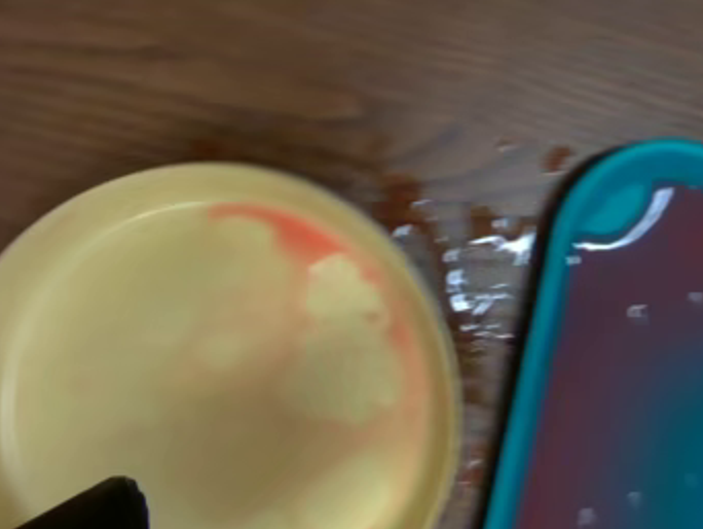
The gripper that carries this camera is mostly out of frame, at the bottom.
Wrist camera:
How far is the plate at <194, 400> from me, looking through this camera? Roughly is fine.
27 cm.

What side-to-side motion aligns the claw with the plate at <194, 400>? Roughly is fine.
Left by 10 cm.

